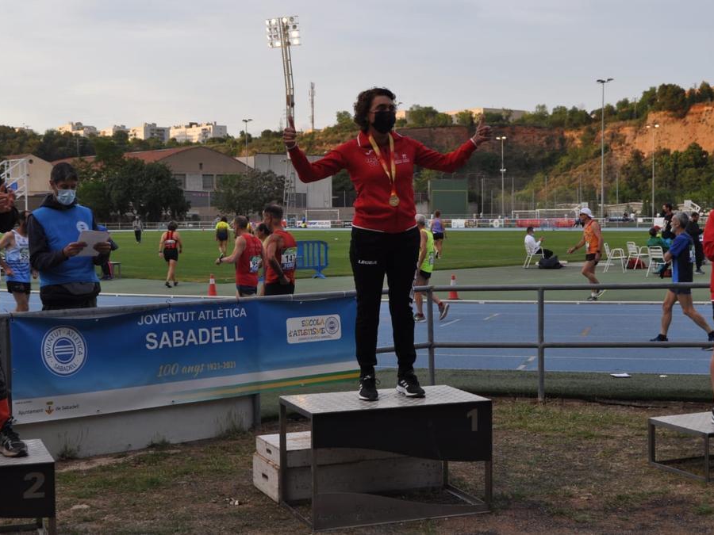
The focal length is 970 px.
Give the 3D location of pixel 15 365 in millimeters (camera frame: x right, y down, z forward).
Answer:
(-2709, 780, 7674)

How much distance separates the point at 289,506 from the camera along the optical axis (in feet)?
21.5

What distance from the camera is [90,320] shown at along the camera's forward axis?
8076mm

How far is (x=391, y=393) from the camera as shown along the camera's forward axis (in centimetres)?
682

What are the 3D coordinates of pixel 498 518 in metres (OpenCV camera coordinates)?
(0.91, 1.62, 6.24)

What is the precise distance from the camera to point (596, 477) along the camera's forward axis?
23.5ft

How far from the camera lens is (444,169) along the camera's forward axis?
6743 mm

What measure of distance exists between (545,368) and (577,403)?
2.83 metres

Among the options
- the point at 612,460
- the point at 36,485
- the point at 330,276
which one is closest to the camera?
the point at 36,485

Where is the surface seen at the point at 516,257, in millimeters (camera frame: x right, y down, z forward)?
(6510, -388, 39412)

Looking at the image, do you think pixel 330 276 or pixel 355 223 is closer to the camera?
pixel 355 223

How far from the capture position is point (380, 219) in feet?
20.7

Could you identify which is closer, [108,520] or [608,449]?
[108,520]

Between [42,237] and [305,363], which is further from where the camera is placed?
[305,363]

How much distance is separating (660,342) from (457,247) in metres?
39.8

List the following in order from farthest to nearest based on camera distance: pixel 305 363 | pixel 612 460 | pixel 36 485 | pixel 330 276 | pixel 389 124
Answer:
pixel 330 276 → pixel 305 363 → pixel 612 460 → pixel 389 124 → pixel 36 485

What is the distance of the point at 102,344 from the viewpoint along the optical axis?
8139 mm

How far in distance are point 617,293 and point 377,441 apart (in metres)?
17.4

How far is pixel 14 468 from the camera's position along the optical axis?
17.6ft

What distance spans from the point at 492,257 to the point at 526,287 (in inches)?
1193

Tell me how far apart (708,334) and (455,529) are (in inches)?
343

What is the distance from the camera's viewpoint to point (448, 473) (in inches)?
287

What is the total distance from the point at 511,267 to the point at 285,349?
82.7 feet
